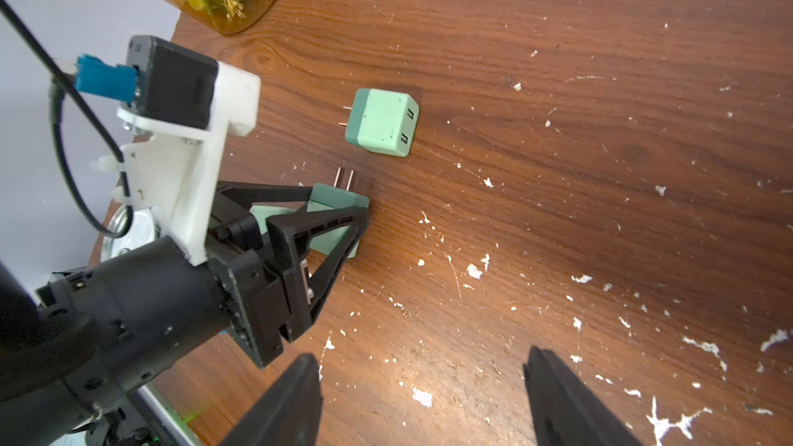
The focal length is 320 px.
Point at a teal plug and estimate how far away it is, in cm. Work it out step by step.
Pixel: (385, 111)
Edges: (351, 113), (414, 129)
Size in pixels = √((414 - 351)² + (129 - 113)²) = 65 px
Physical size ≈ 5.3 cm
Depth = focal length × physical size / size in pixels = 320 × 5.3 / 65 = 26.1 cm
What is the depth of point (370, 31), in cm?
31.0
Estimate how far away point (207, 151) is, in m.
0.152
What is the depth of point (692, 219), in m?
0.179
